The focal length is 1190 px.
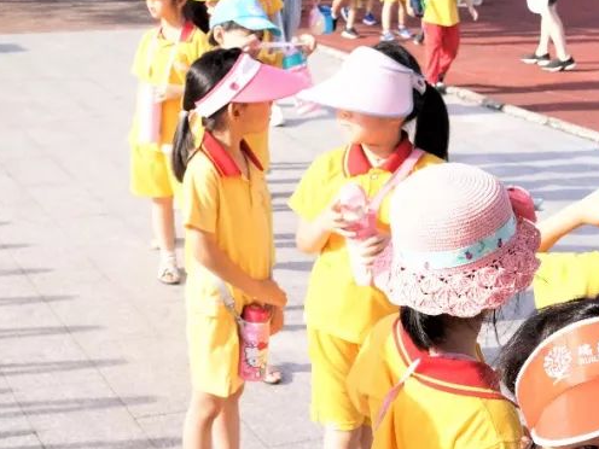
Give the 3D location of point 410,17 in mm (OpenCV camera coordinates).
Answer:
(1336, -2519, 14583)

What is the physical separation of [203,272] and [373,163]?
0.57m

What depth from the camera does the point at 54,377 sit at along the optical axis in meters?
4.58

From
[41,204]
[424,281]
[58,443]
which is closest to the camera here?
[424,281]

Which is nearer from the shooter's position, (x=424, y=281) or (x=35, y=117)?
(x=424, y=281)

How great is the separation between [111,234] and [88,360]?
1.57 m

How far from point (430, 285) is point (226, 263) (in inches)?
42.2

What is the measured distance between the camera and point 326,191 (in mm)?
3367

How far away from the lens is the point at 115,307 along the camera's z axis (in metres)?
5.30

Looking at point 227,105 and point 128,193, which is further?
point 128,193

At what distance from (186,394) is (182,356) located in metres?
0.34

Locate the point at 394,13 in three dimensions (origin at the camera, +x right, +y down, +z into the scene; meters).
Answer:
(1.13, -2.53, 14.36)

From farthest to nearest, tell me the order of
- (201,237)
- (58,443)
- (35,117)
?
1. (35,117)
2. (58,443)
3. (201,237)

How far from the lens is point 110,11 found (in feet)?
47.2

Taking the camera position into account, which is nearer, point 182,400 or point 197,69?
point 197,69

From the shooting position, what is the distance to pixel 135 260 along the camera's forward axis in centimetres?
589

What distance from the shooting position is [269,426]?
14.0 ft

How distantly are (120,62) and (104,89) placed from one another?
1.25m

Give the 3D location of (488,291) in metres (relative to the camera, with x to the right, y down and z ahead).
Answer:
(0.36, 0.13, 2.33)

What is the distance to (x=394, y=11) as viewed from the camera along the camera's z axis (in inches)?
560

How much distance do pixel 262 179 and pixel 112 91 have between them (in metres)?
6.32

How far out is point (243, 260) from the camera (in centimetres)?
343

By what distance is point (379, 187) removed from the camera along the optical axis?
3306 mm
